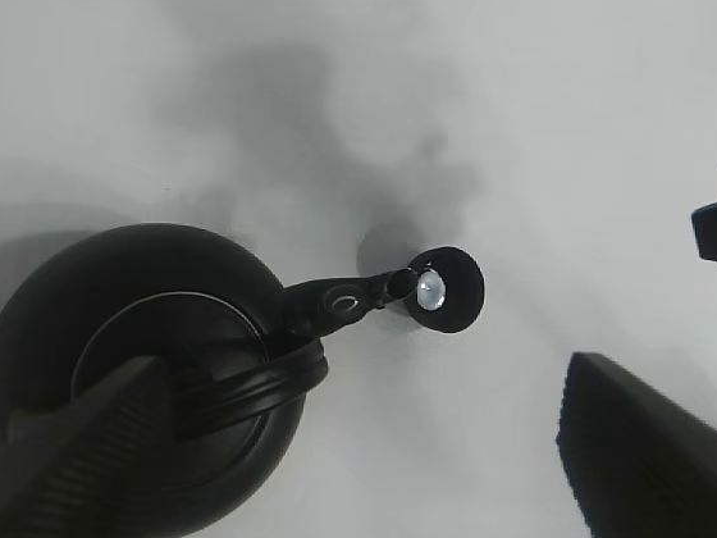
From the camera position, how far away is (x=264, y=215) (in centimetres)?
35.2

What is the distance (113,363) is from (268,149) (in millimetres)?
165

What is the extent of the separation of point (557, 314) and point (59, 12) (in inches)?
13.92

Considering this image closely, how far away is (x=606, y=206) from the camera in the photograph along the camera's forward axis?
1.543ft

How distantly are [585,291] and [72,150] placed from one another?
0.345 meters

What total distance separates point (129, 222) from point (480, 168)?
226mm

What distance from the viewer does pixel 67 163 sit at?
1.014 feet

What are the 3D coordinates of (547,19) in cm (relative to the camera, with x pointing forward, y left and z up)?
(45.6, -13.8, 18.3)

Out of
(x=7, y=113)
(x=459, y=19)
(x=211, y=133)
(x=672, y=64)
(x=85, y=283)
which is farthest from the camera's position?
(x=672, y=64)

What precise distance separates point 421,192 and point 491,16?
14.2 centimetres

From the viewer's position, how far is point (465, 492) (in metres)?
0.401

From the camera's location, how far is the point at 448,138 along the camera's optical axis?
0.411 meters

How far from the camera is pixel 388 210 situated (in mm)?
388

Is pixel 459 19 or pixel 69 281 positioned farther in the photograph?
pixel 459 19

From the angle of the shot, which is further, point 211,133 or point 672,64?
point 672,64

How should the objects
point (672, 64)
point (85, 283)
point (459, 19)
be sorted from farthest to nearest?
point (672, 64) > point (459, 19) > point (85, 283)

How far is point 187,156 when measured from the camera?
0.335m

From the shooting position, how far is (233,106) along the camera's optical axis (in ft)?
1.139

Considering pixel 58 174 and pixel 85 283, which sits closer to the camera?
pixel 85 283

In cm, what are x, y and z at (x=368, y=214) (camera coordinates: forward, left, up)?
(38.2, -0.6, 3.3)

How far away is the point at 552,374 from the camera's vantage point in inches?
17.25

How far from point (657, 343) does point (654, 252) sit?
0.069 m

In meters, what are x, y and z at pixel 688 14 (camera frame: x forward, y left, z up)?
(0.526, -0.279, 0.215)
